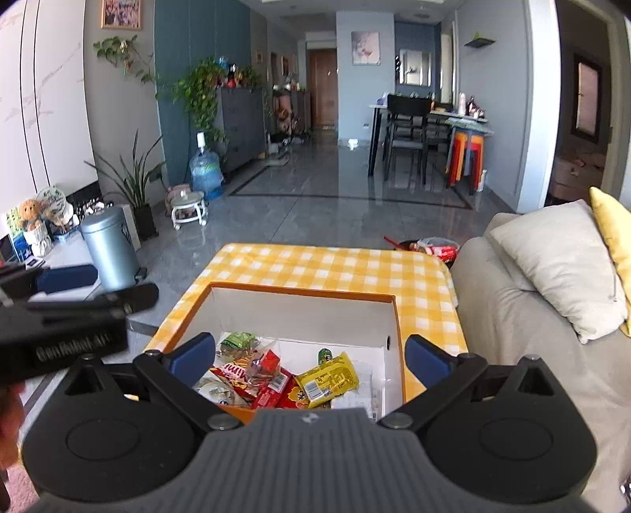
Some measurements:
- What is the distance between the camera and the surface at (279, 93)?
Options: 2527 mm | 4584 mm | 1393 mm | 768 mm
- 4584 mm
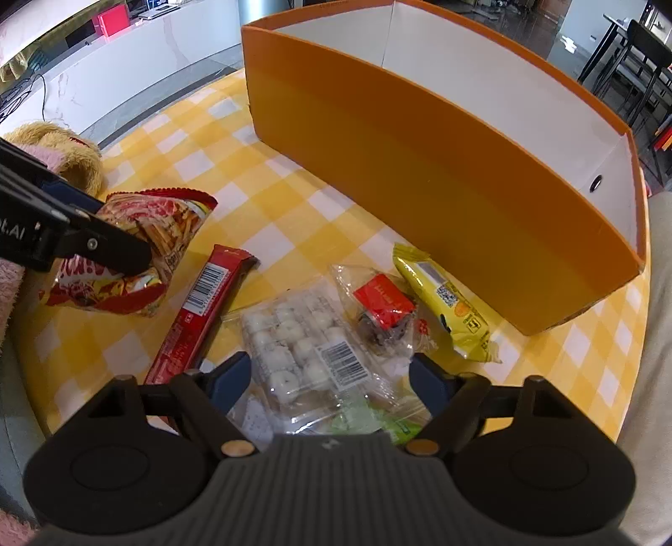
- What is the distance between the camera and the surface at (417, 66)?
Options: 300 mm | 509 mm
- 300 mm
